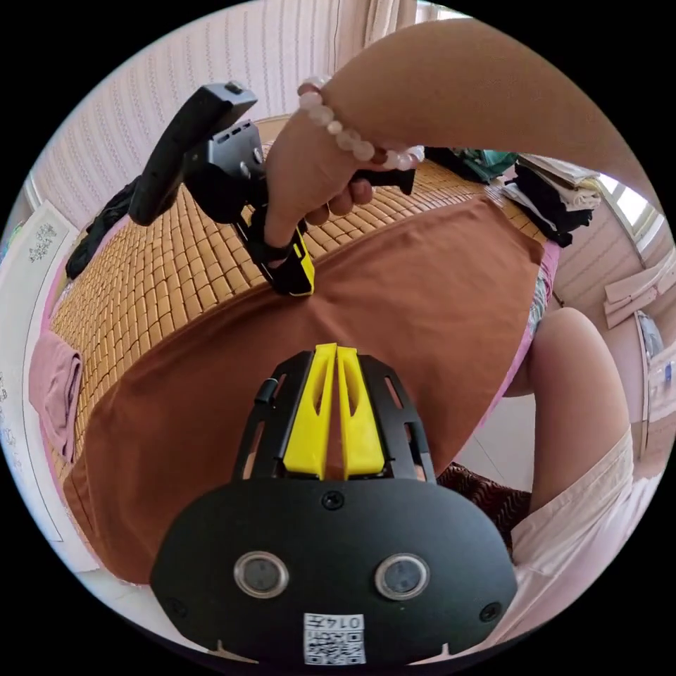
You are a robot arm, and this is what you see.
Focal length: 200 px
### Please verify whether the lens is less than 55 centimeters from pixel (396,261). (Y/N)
Y

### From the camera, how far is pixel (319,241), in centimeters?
31.3

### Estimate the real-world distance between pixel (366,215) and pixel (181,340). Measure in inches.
15.2

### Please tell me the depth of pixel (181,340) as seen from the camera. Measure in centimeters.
20.9

